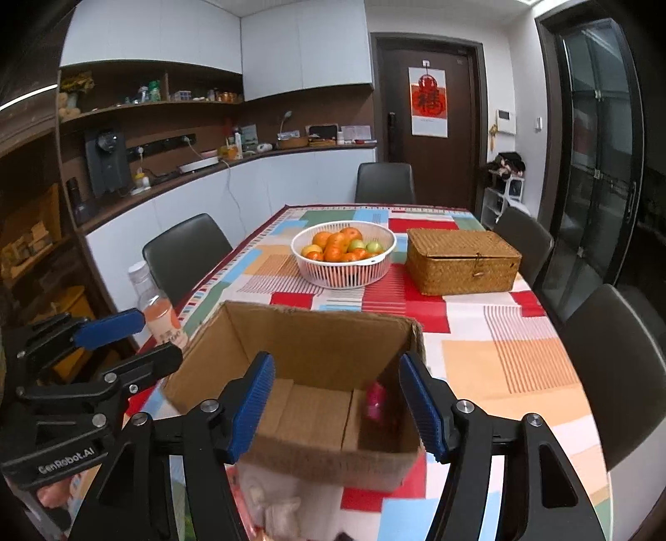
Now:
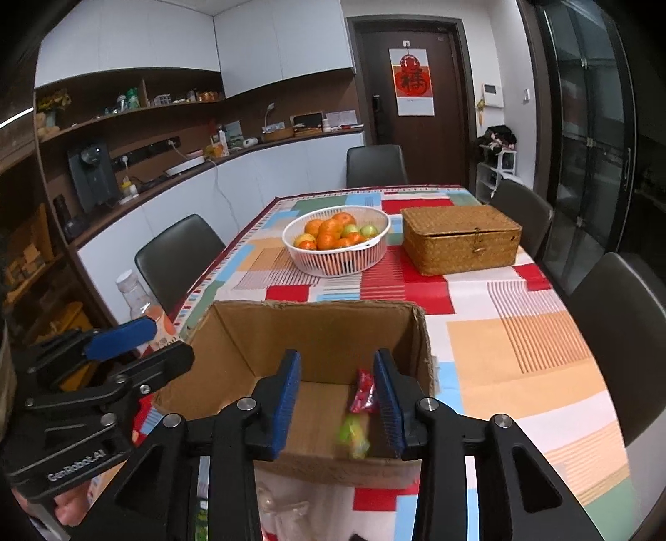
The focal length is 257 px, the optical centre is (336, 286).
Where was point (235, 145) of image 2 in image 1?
[249, 149]
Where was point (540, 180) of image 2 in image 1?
[545, 209]
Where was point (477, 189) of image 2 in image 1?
[483, 213]
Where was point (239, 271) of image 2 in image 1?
[246, 274]
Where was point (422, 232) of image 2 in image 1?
[426, 253]
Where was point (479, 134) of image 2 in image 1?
[489, 159]
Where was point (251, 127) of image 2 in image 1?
[266, 133]
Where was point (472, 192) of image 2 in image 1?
[477, 217]
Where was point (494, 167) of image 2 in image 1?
[501, 193]
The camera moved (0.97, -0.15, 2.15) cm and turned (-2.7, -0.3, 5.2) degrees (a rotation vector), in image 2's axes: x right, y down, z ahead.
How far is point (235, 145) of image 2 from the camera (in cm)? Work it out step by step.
In image 1: (249, 149)
Lens distortion: too large to triangulate
Depth by eye ≈ 184.5 cm
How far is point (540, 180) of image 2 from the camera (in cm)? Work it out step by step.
In image 1: (545, 209)
Lens distortion: too large to triangulate
Depth by eye ≈ 125.9 cm
